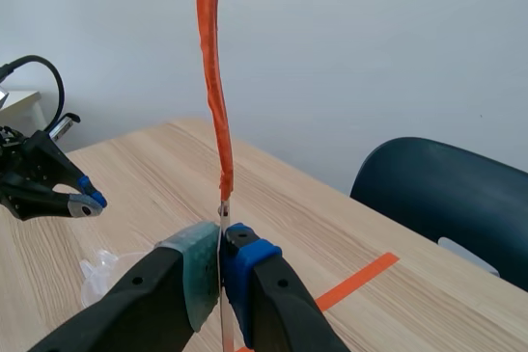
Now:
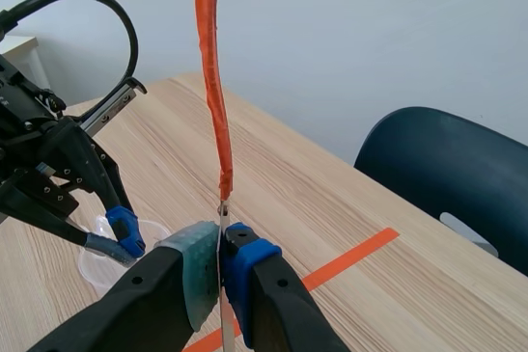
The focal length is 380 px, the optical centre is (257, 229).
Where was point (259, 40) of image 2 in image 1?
[252, 85]
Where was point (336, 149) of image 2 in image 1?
[331, 182]
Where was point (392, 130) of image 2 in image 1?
[384, 160]
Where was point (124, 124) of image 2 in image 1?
[123, 166]
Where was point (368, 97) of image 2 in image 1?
[359, 134]
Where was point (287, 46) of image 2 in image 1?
[279, 90]
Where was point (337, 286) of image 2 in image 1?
[340, 311]
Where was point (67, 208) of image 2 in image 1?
moved
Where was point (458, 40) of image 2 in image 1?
[440, 76]
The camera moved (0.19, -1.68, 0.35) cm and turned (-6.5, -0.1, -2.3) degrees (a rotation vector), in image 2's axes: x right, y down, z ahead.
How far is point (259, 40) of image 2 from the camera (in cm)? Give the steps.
In image 1: (252, 85)
Lens distortion: small
Corrected for the turn = (252, 85) rotated by (6.5, 0.1, 2.3) degrees = (259, 33)
Parallax in y = 33 − 40 = -7 px, too small to triangulate
Depth by eye ≈ 100.4 cm
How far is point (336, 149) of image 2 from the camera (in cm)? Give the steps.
In image 1: (331, 182)
Lens distortion: small
Corrected for the turn = (331, 182) rotated by (6.5, 0.1, 2.3) degrees = (336, 141)
Parallax in y = 141 − 149 = -8 px, too small to triangulate
Depth by eye ≈ 114.5 cm
